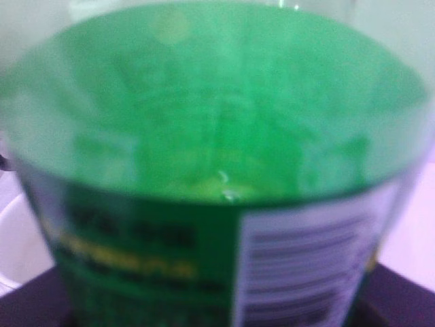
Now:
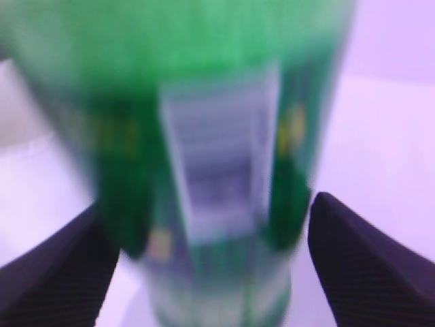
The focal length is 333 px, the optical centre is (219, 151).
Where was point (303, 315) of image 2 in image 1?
out of view
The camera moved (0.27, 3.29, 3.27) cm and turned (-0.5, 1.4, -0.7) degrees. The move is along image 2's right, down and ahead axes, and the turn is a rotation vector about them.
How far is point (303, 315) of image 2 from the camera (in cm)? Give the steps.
In image 1: out of view, so can't triangulate
Estimated depth ≈ 16.1 cm
